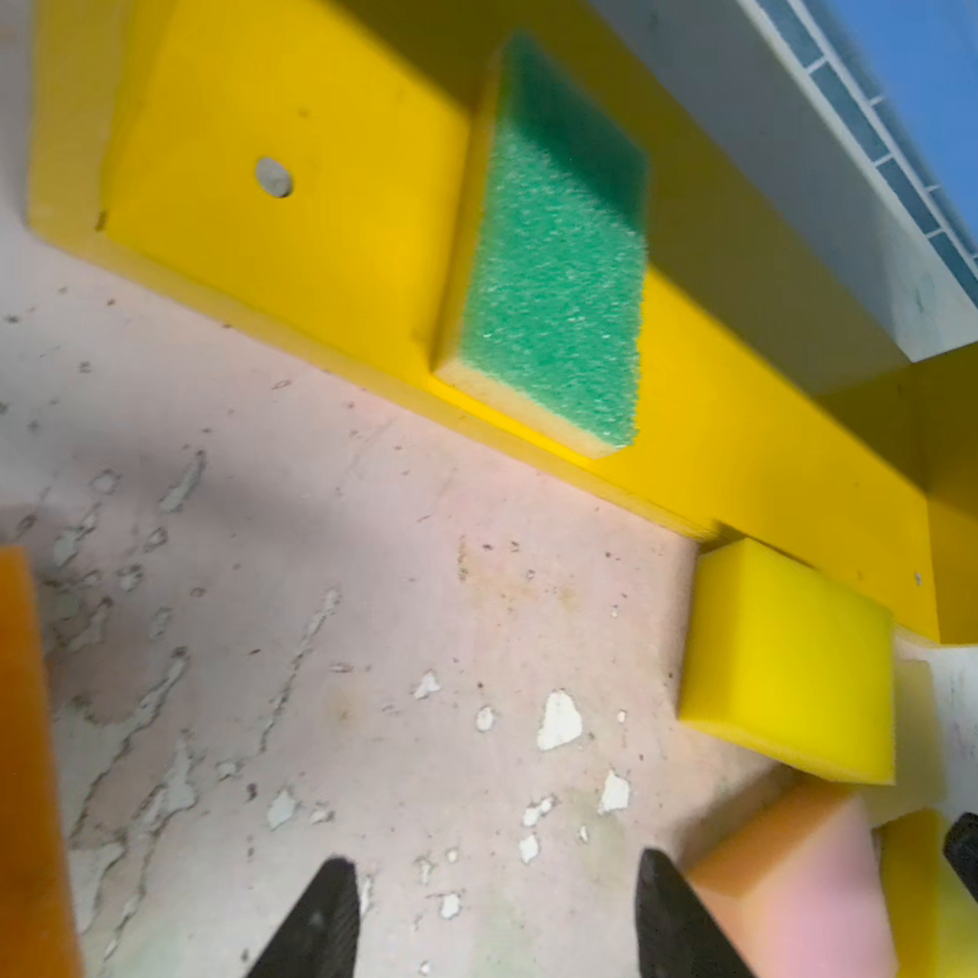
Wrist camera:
Would the green-topped sponge at <541, 315> have to shift left in the image to move horizontally toward the pink sponge at <787, 886>?

No

If a line-scan sensor read this frame column by column starting from the right edge, which would it capture first, the green-topped sponge at <541, 315> or the yellow sponge at <787, 672>?

The yellow sponge

